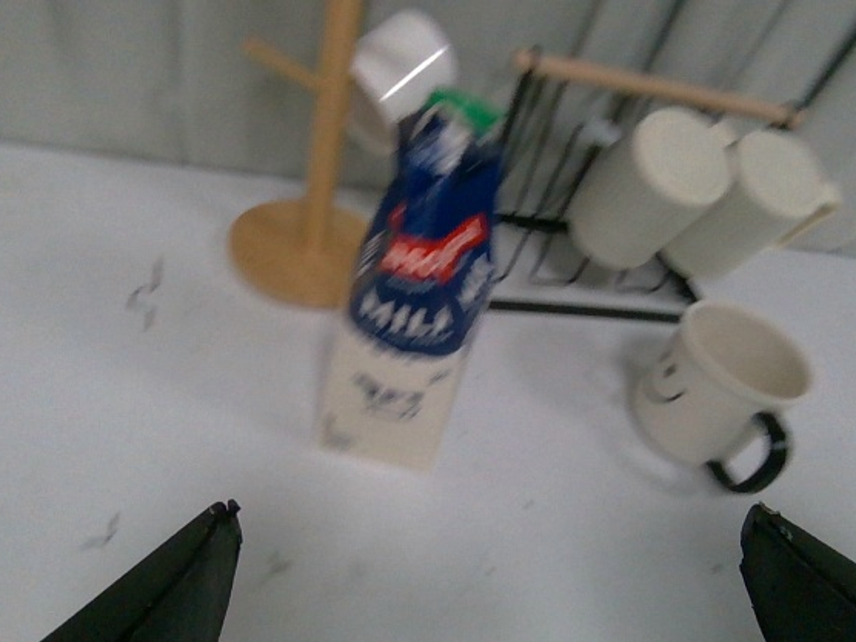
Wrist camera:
**Question:** Side offset from my fingertips to the cup at x=733, y=399 in centimeters? No need to be exact. Spell it out.
**Answer:** right by eighteen centimetres

**Question:** how far do the fingers have to go forward to get to the cup at x=733, y=399
Answer in centimeters. No need to be exact. Spell it out.
**Answer:** twenty-four centimetres

